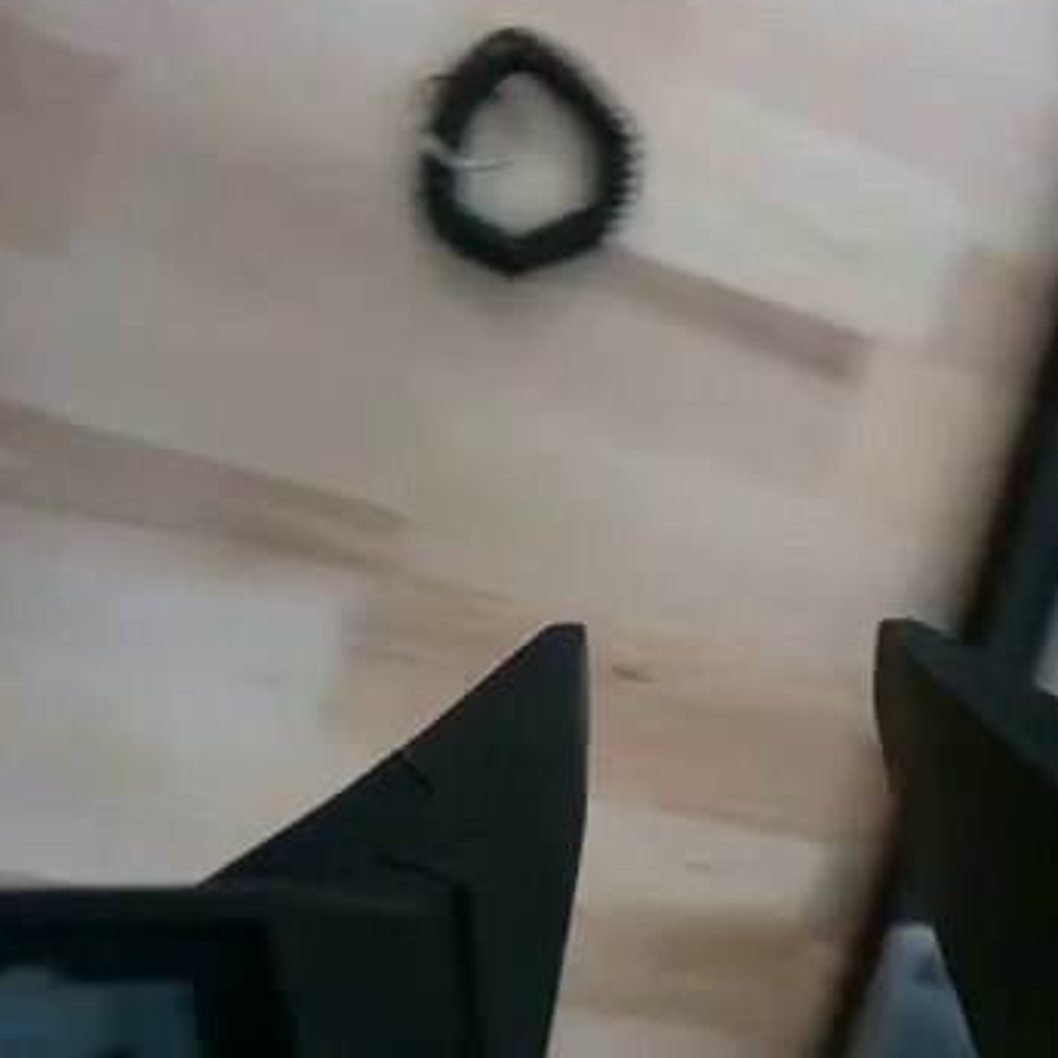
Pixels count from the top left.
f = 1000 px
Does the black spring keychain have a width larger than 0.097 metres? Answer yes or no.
No.
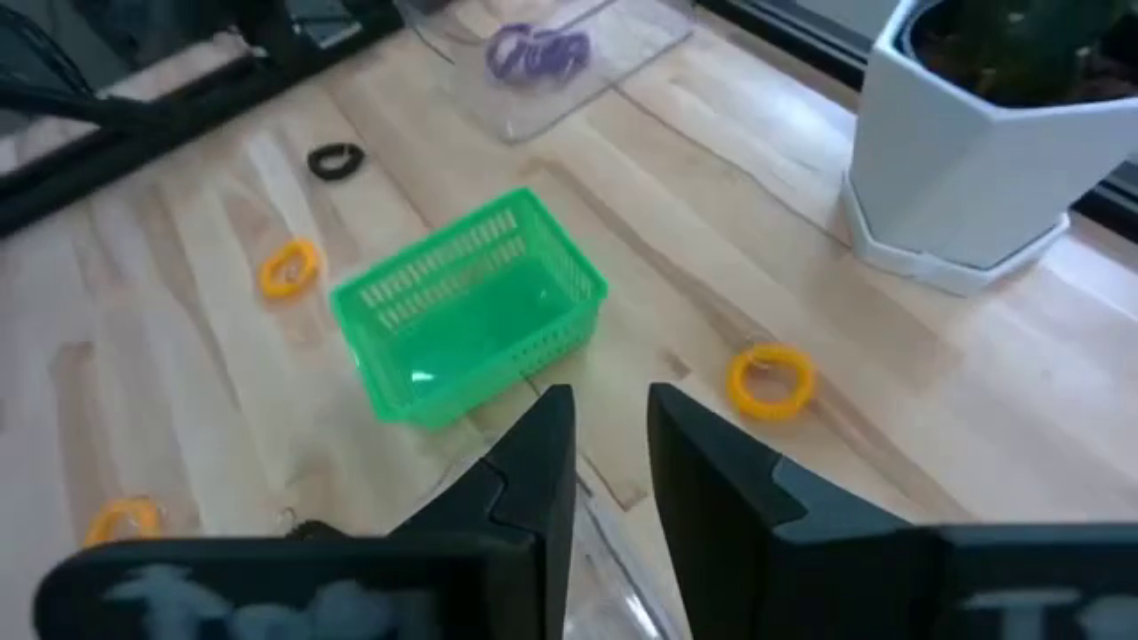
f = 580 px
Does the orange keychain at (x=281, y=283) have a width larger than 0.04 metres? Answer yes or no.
Yes.
